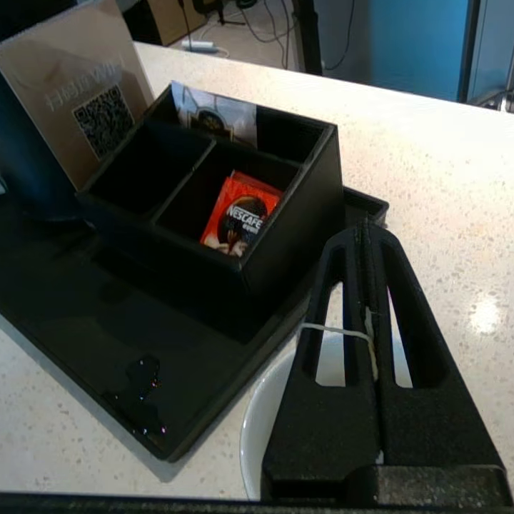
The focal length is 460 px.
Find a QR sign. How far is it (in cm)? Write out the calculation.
Position in the image: (104, 116)
Endpoints: (85, 135), (128, 110)
Apparent size = sqrt((128 - 85)**2 + (135 - 110)**2) = 50 px
True size ~ 4.2 cm
Distance from the camera = focal length * true size / apparent size = 460 * 4.2 / 50 = 38.6 cm
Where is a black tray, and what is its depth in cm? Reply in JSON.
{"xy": [148, 343], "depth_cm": 32.2}
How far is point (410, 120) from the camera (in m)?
0.469
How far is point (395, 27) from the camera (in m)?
1.493
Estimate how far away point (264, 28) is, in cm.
255.1
